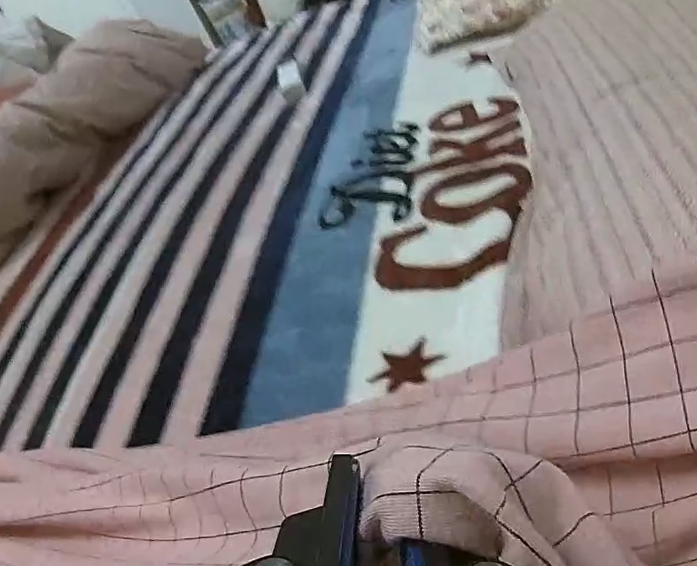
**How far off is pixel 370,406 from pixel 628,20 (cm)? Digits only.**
29.5

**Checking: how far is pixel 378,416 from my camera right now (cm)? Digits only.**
21.4

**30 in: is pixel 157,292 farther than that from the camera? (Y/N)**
N

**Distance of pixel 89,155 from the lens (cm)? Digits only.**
78.2

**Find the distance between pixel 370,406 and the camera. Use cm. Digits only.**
22.7

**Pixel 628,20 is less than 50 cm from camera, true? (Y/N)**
Y

